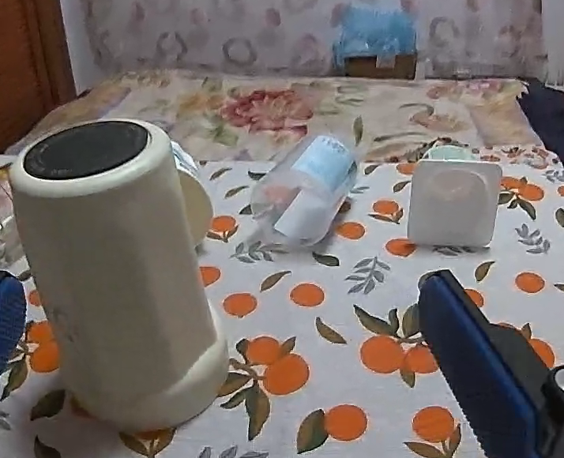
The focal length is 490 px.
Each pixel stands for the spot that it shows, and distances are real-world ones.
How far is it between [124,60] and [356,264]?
224.8 centimetres

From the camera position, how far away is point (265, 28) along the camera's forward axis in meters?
2.067

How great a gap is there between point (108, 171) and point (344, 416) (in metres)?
0.160

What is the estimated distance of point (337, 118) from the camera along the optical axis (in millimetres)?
1217

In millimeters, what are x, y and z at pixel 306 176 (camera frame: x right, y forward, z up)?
(16, 320, 34)

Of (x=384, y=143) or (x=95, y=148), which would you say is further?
(x=384, y=143)

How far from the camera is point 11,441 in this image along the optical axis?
207mm

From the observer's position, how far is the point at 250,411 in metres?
0.233

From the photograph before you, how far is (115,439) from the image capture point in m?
0.216

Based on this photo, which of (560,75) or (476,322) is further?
(560,75)

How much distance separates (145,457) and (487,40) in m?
2.166

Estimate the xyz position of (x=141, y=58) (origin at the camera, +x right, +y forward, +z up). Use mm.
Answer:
(-685, 2215, 828)

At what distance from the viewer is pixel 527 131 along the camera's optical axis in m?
1.100

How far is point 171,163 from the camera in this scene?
183 millimetres

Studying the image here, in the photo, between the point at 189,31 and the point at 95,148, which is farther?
the point at 189,31

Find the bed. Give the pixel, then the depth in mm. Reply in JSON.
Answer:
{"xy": [382, 399], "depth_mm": 235}

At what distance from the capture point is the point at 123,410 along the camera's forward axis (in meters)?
0.212

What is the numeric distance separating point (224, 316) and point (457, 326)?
207 mm

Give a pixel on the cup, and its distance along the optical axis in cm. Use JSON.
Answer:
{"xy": [117, 272], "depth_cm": 17.6}
